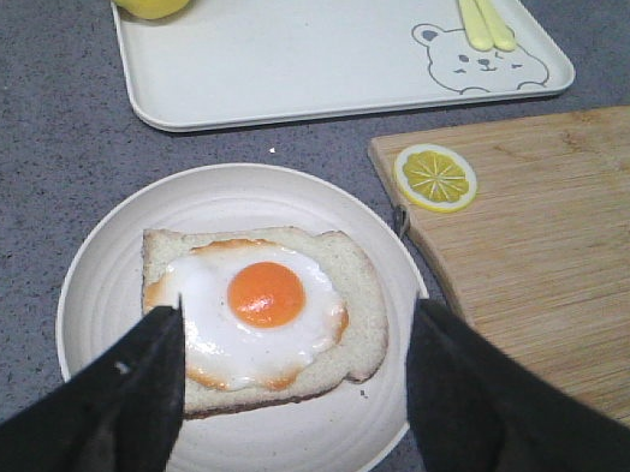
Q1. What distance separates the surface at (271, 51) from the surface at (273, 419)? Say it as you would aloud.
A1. Twelve inches

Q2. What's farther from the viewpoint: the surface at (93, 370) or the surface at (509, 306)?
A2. The surface at (509, 306)

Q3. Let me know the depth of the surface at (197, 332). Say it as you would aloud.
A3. Twelve inches

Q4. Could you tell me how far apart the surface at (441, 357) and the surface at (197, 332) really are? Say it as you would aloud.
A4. Nine inches

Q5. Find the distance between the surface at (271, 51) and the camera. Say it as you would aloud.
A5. Nineteen inches

